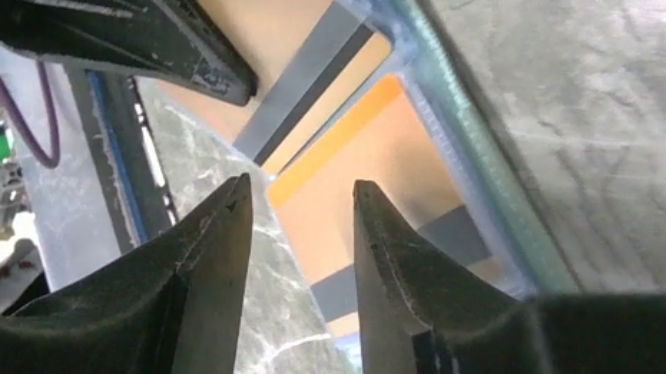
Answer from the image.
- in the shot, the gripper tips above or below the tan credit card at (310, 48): below
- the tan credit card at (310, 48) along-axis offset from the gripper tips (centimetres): 3.9
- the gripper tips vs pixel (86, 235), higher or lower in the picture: higher
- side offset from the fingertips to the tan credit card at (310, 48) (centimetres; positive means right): 0.2
